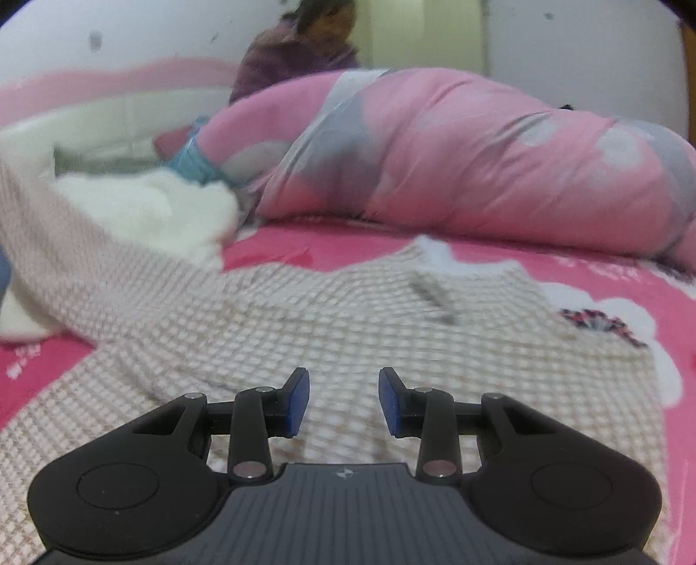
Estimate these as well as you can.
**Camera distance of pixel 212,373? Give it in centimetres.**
Looks like 21.6cm.

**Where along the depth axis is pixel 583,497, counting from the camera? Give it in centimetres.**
Its depth is about 3.9cm.

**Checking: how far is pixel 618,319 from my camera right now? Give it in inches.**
Somewhere near 10.6in.

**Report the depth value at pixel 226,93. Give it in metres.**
Close to 1.155m.

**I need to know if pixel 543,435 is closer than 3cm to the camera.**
No

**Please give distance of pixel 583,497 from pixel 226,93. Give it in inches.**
About 61.7in apart.

